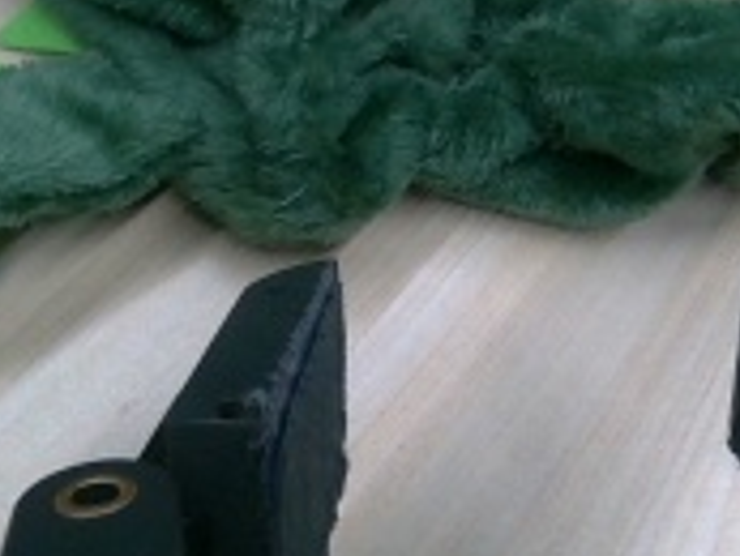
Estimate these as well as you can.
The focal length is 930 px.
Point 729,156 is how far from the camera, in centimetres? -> Maybe 17.5 centimetres.
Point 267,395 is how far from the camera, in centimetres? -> It's roughly 7.8 centimetres from the lens.
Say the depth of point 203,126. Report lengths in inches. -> 6.8 inches or so.
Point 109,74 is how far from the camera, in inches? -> It's roughly 6.9 inches from the lens.
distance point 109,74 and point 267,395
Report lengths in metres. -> That's roughly 0.116 metres.
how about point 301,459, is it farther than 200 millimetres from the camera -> no
